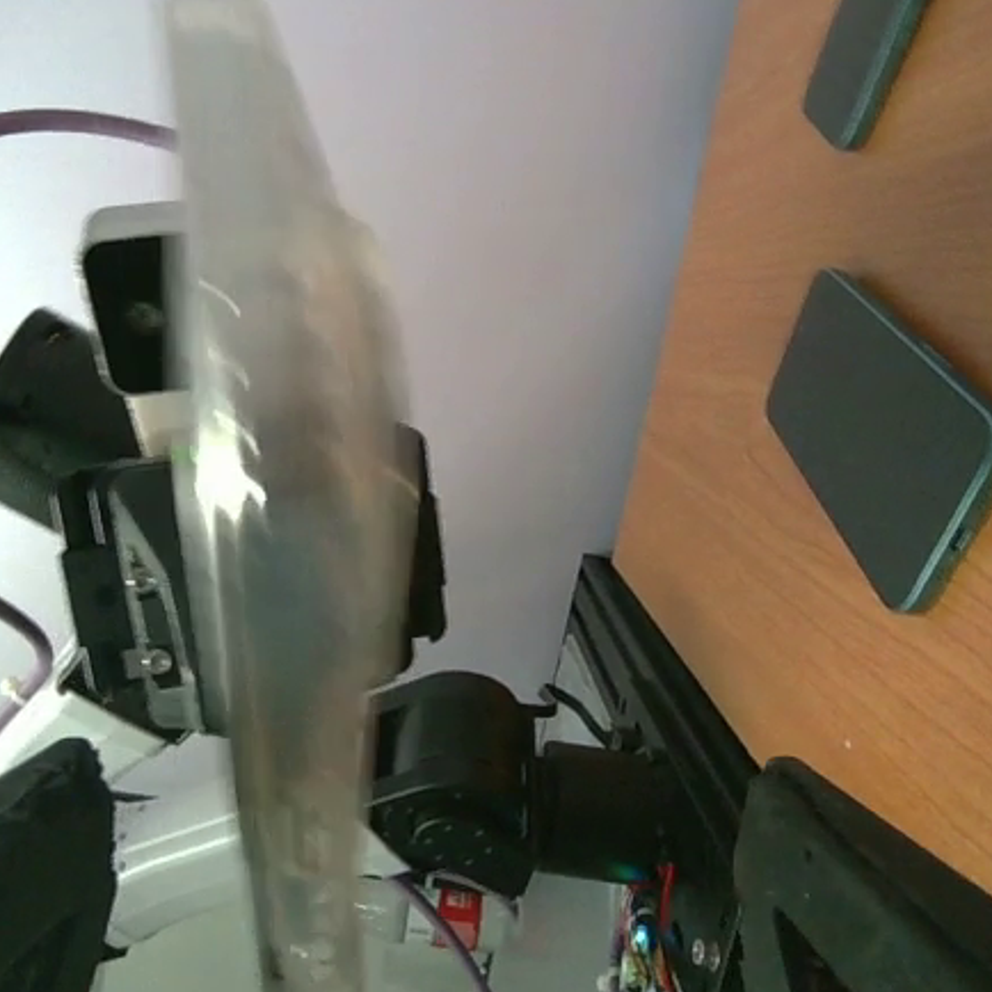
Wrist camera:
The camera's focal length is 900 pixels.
Question: How far is it, along the gripper's heading, from the fingertips to the phone at x=904, y=449 (centimetres)? A rough figure will do.
Answer: 19

Question: Is the phone at x=904, y=449 on the gripper's right or left side?
Answer: right

